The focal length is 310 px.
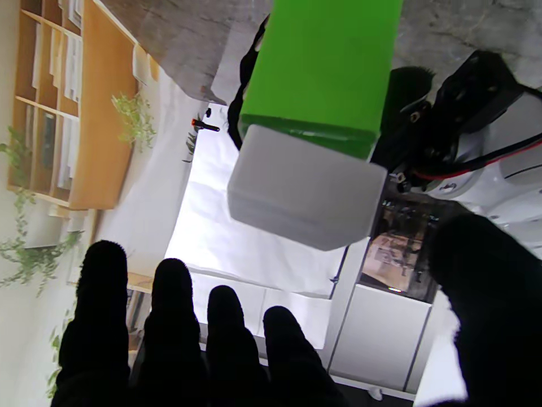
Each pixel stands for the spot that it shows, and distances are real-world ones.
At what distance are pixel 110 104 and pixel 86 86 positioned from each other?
0.215 feet

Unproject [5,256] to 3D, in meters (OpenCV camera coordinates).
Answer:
(-0.329, 0.065, 0.353)

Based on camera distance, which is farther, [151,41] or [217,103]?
[217,103]

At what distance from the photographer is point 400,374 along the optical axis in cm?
419.5

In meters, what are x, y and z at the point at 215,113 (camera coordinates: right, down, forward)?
(-0.198, -0.318, 1.085)

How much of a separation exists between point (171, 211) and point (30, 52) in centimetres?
64.2

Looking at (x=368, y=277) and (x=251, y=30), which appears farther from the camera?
(x=368, y=277)

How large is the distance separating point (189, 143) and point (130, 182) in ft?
1.309

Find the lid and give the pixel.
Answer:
(304, 182)

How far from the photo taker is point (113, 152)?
0.552 m

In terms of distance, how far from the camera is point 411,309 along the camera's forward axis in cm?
436.8

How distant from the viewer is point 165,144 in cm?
78.6

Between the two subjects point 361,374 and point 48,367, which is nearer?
point 48,367

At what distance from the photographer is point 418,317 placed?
4.366m

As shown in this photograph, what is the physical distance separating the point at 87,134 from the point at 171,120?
359mm

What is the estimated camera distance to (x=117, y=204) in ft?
1.994

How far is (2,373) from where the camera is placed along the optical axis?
37.8 cm

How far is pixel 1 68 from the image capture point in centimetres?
33.2
